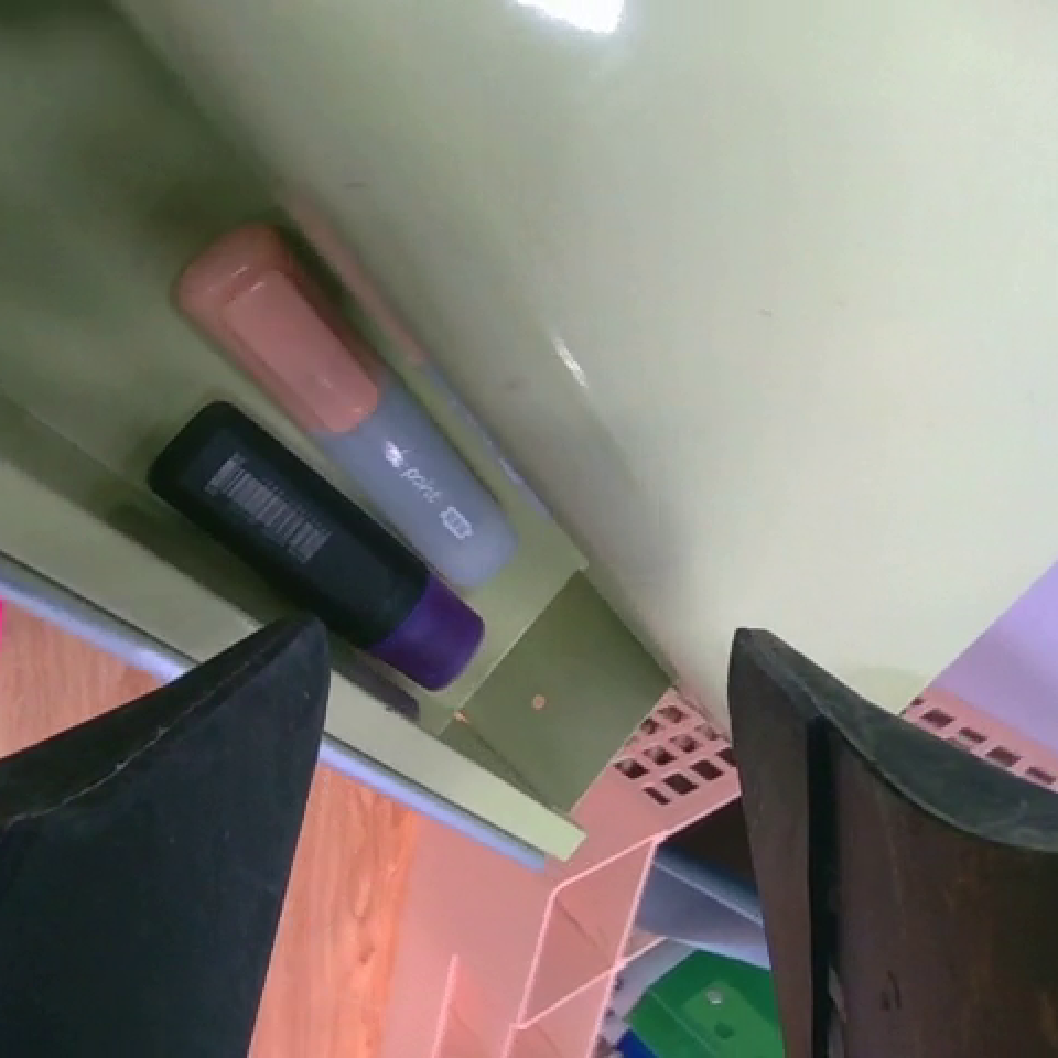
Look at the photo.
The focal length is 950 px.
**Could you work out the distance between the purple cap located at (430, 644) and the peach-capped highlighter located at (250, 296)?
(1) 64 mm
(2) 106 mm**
2

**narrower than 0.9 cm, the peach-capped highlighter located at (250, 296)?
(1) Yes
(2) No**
2

